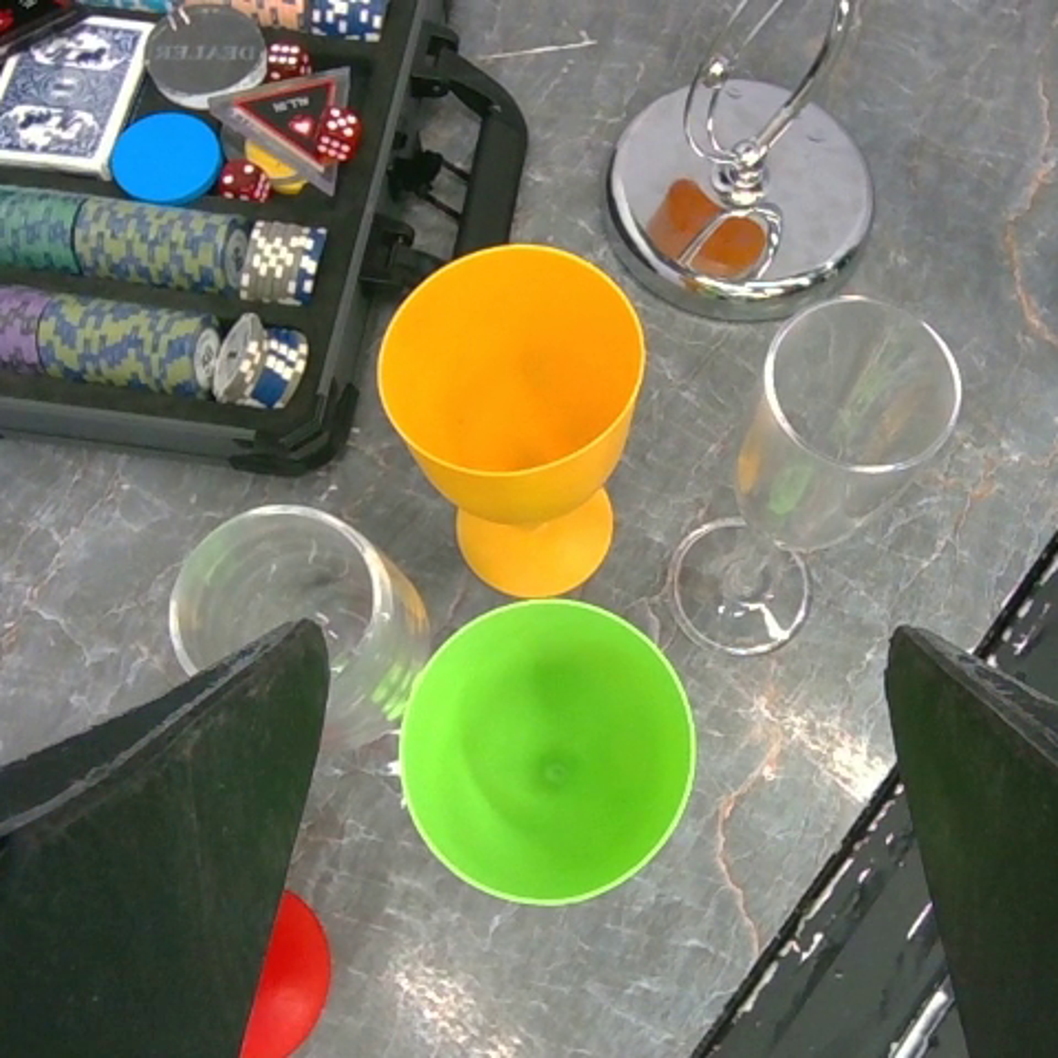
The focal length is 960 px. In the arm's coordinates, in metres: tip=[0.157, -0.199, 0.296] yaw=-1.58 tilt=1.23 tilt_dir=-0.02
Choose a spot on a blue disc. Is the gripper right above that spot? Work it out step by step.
Blue disc: pixel (164, 164)
Spot straight below the gripper: (602, 779)
Offset right in the image ≈ -0.206 m
Offset up in the image ≈ 0.282 m
Image right, in the arm's axes = (cos(yaw), sin(yaw)) = (cos(-1.58), sin(-1.58)) = (-0.009, -1.000)
Image up, in the arm's axes = (-sin(yaw), cos(yaw)) = (1.000, -0.009)
Move = offset right · image right + offset up · image up = -0.206 · (-0.009, -1.000) + 0.282 · (1.000, -0.009) = (0.284, 0.203) m
Target = tip + move = (0.157, -0.199) + (0.284, 0.203) = (0.441, 0.004) m
Length of the move = √(0.284² + 0.203²) = 0.349 m
Lined up (within 0.02 m)? 0.349 ≥ 0.02, so no
